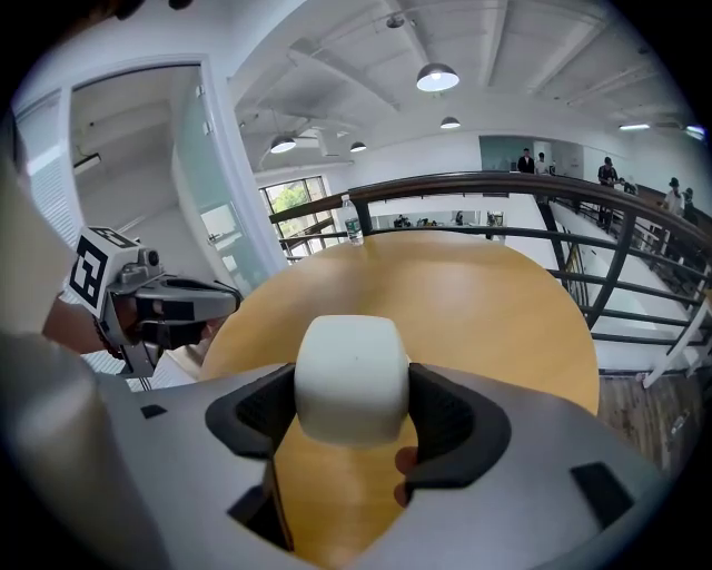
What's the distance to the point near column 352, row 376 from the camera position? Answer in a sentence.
From the viewpoint of this photo, the point near column 352, row 376 is 6.8 cm away.

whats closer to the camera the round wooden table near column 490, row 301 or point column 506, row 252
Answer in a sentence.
Of the round wooden table near column 490, row 301 and point column 506, row 252, nearest the camera position is the round wooden table near column 490, row 301.

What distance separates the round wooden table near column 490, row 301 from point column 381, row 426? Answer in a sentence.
The direct distance between the round wooden table near column 490, row 301 and point column 381, row 426 works out to 36.9 cm.

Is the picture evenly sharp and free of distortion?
No, it has strong fisheye distortion with dark corners, and distant details look soft.

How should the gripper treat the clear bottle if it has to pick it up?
Hold it gently around the middle and keep it upright so the thin plastic isn't crushed.

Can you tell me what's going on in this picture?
A gripper holds a smooth white object over a round wooden table beside a railing, with another gripper device at the left and people in the background of a bright indoor space.

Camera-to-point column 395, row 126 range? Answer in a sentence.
The range from the camera to point column 395, row 126 is 435.4 cm.

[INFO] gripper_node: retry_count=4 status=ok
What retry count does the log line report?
4 retries

